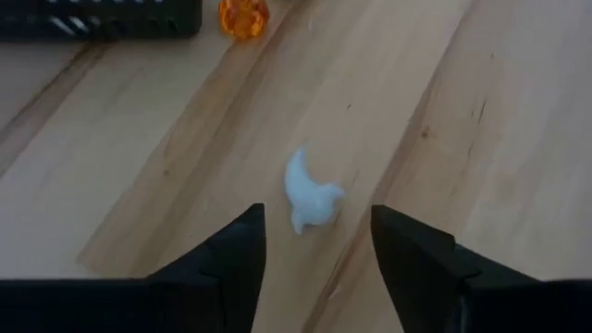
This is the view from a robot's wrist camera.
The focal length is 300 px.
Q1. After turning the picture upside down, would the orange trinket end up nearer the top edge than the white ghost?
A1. No.

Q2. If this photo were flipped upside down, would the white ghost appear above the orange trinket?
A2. Yes.

